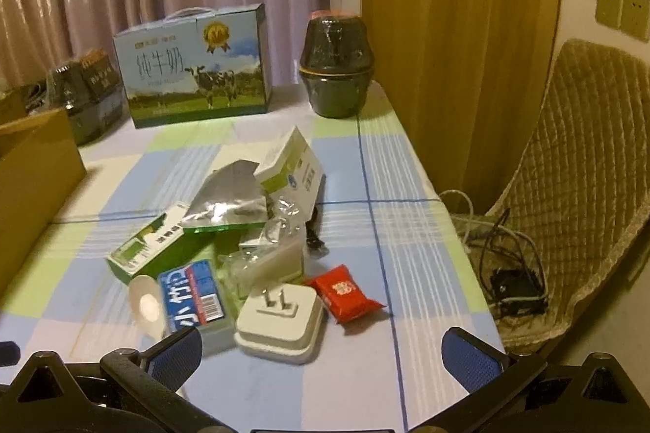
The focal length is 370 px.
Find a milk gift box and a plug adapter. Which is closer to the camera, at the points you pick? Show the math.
Milk gift box: pixel (196, 65), depth ≈ 57.1 cm
Plug adapter: pixel (282, 320), depth ≈ 27.7 cm
Comparison: 27.7 < 57.1
Answer: plug adapter
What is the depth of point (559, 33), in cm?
65.8
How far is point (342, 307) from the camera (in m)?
0.293
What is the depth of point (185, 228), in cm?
32.8
